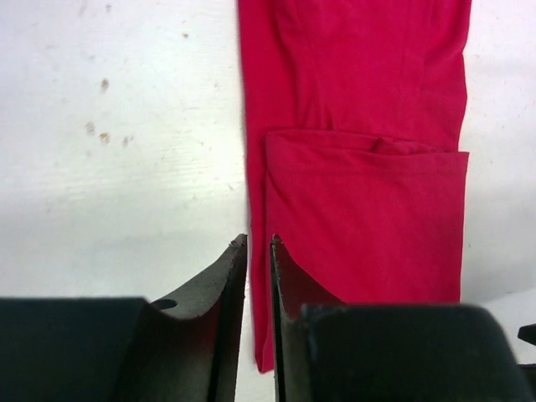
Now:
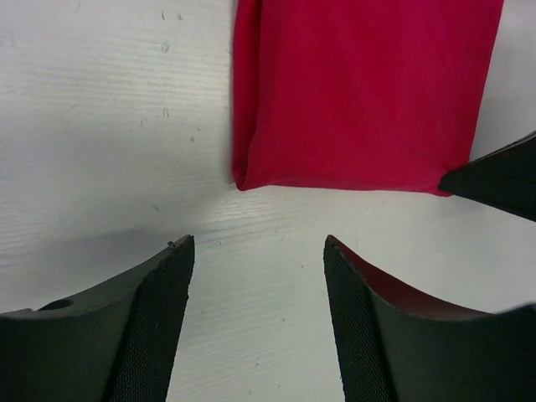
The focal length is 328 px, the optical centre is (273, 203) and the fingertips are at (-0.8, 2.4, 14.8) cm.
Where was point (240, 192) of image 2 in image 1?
[260, 373]
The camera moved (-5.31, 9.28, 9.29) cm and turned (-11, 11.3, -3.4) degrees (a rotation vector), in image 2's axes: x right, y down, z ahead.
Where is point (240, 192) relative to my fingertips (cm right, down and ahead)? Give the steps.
In image 1: (260, 373)
Lens distortion: small
Without the rotation = (260, 373) rotated by (11, -11.3, 3.4) degrees = (189, 300)
Parallax in y = 300 - 192 = 108 px
Pixels from centre = 300 - 203 = 97 px
Depth = (focal length · move down - pixels from centre · move ahead) / parallax = (328 · 9.28 - 97 · 9.29) / 108 = (3043.84 - 901.13) / 108 = 2142.71 / 108 = 19.8 cm
Right of the camera = (x - centre x) · depth / focal length = (240 - 273) · 19.8 / 328 = -2.0 cm
Down from the camera = (y - centre y) · depth / focal length = (192 - 203) · 19.8 / 328 = -0.7 cm
Offset = (right, down, depth) - fingertips = (-2.0, -0.7, 19.8) - (-0.8, 2.4, 14.8) = (-1.2, -3.1, 5.0) cm
Between the fingers? no
